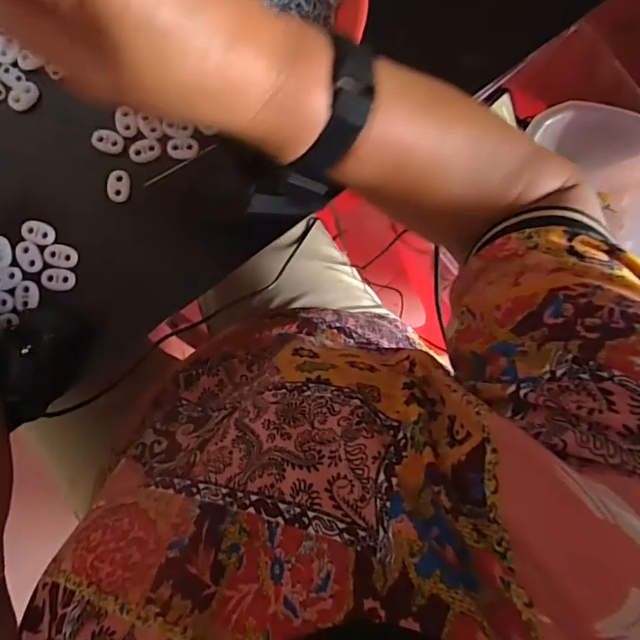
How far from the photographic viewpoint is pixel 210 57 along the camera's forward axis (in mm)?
183

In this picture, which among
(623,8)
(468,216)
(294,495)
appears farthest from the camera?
(623,8)

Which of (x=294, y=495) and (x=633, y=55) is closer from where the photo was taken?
(x=294, y=495)

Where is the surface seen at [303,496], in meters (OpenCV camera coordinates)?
(-0.009, 0.084, 0.249)

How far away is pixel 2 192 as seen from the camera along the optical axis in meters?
0.34

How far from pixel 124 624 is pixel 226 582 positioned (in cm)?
5.2

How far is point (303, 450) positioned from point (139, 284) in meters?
0.20

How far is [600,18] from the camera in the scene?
630 mm

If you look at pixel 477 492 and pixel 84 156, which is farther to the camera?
pixel 84 156

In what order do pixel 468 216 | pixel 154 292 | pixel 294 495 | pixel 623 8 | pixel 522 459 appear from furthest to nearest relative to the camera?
pixel 623 8 → pixel 154 292 → pixel 468 216 → pixel 294 495 → pixel 522 459

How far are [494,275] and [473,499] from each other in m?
0.12

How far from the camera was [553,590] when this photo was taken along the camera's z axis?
182mm

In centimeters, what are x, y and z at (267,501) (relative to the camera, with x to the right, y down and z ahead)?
(-2.8, 9.1, 26.0)

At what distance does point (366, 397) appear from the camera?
0.942ft

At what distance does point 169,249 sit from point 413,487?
0.833ft

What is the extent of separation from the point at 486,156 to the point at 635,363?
126mm

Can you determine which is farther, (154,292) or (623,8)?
(623,8)

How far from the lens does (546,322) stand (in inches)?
9.74

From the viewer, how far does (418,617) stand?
0.20 meters

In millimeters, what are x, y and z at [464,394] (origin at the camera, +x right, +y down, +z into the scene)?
(70, 36, 258)

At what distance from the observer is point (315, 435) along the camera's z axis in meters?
0.27

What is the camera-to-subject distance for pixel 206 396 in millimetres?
380

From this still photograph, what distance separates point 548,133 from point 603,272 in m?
0.40
